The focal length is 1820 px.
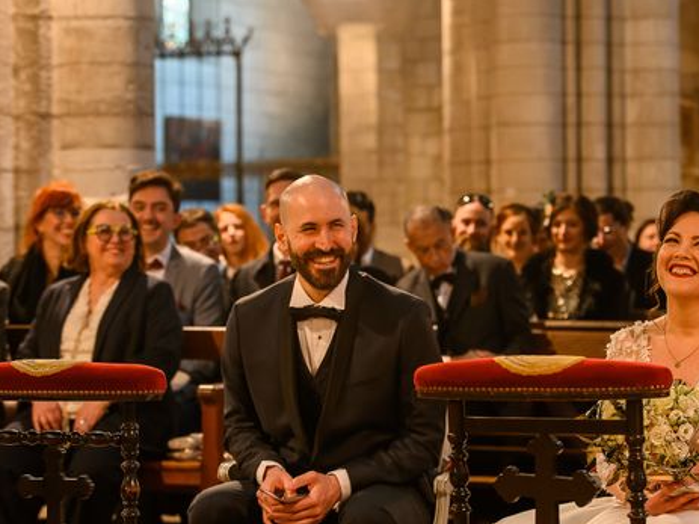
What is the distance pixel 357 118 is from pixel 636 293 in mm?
10638

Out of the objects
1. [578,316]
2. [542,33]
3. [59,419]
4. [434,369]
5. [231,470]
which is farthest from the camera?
[542,33]

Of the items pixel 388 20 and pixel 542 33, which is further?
pixel 388 20

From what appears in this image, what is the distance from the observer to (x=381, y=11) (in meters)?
20.8

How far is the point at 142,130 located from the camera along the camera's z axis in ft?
33.2

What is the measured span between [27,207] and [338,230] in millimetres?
5333

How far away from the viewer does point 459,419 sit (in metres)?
4.17

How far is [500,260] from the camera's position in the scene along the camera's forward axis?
856cm

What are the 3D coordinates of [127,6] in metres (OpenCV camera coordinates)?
(-1.20, -1.39, 9.96)

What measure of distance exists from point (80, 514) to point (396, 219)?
1441cm

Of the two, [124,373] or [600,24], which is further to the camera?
[600,24]

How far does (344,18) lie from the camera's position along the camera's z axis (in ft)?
68.3

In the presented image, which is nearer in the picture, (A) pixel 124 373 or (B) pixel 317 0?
(A) pixel 124 373

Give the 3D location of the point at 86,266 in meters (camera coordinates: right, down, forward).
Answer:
(-1.10, 0.02, 7.67)

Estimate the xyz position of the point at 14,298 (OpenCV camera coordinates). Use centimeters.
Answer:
(-159, 17, 871)

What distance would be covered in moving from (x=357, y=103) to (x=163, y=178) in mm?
12913

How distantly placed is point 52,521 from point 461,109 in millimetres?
12062

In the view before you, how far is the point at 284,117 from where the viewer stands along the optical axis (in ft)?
103

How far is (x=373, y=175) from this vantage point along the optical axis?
843 inches

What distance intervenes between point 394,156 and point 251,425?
1641cm

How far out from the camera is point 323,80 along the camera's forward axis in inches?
1270

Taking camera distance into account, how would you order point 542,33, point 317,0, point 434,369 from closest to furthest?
point 434,369
point 542,33
point 317,0

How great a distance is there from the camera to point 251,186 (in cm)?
2794
